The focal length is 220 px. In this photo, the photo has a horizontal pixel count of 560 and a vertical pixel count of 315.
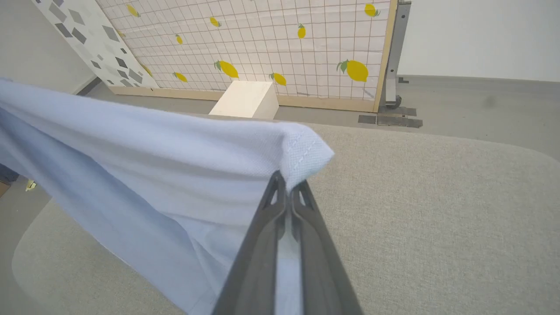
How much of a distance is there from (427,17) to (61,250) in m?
1.266

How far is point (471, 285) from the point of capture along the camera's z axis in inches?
10.03

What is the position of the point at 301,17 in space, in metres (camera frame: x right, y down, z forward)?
(0.073, -0.490, 0.754)

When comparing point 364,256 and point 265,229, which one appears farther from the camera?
point 364,256

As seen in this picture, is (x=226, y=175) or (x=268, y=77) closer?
(x=226, y=175)

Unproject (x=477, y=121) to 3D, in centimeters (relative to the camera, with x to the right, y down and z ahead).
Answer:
(75.6, -13.5, 80.9)

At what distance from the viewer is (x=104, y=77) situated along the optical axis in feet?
4.889

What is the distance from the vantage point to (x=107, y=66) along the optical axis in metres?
1.369

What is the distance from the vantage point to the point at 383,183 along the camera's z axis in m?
0.359

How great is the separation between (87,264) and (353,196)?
50.0cm

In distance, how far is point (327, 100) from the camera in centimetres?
99.2

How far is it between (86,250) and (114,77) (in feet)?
4.854

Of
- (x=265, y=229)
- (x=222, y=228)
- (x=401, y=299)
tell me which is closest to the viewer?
(x=265, y=229)

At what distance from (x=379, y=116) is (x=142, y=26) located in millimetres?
1179

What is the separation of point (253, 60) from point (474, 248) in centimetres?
95.7

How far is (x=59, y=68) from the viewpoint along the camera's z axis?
1601 millimetres

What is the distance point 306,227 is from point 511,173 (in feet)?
1.476

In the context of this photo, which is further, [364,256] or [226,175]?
[364,256]

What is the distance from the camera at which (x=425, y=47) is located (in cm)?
85.2

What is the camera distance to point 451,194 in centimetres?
32.8

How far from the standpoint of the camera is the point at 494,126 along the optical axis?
0.778 m

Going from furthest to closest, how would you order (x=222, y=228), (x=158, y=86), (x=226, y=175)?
(x=158, y=86) > (x=222, y=228) > (x=226, y=175)

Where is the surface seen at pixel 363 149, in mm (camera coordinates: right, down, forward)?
(160, -13, 417)
